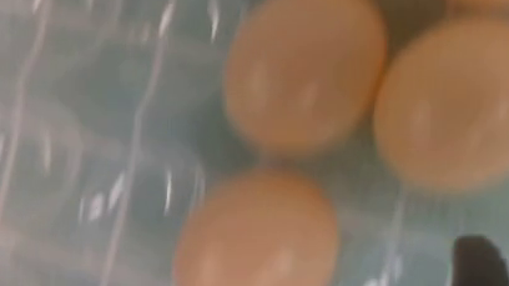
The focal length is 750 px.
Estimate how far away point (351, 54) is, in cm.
21.9
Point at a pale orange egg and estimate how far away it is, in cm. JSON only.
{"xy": [257, 251], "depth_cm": 21.0}
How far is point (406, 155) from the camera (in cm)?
21.2
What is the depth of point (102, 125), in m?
0.270
